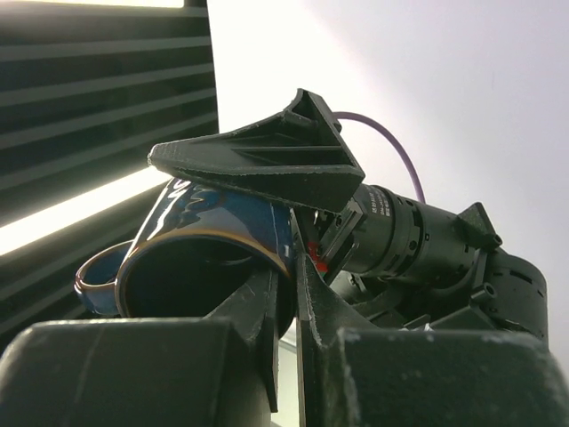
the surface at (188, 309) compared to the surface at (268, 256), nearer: the surface at (268, 256)
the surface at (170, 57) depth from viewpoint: 1978 millimeters
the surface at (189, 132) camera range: 2232 millimeters
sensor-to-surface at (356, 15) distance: 498 millimeters
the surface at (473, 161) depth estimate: 501 millimeters
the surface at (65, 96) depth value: 1510 millimeters
